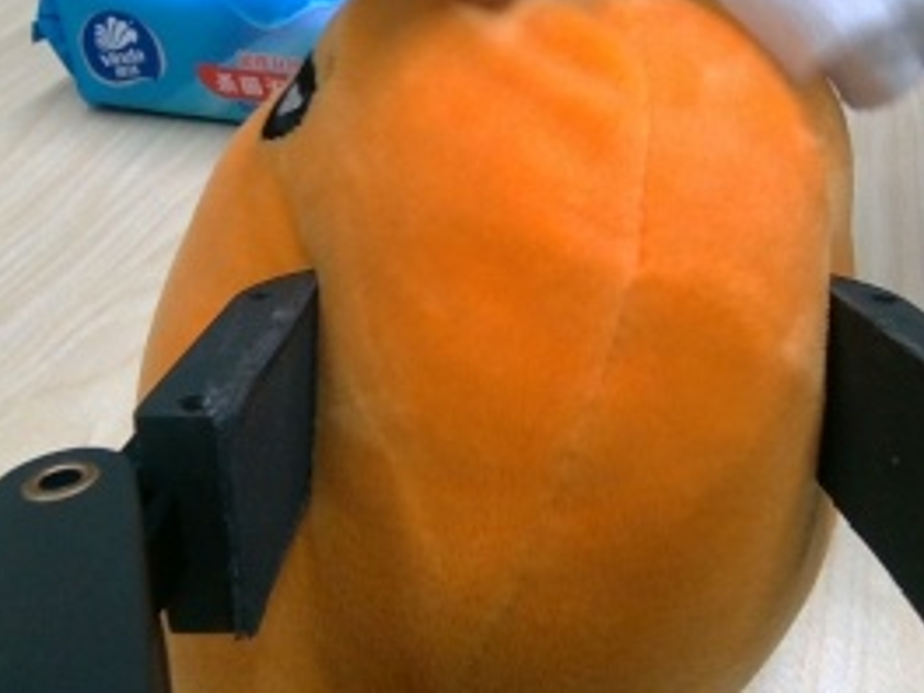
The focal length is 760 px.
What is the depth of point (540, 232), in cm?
7.4
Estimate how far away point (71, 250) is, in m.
0.245
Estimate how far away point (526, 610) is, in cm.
7.5
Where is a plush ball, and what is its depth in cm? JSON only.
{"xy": [540, 169], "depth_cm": 7.5}
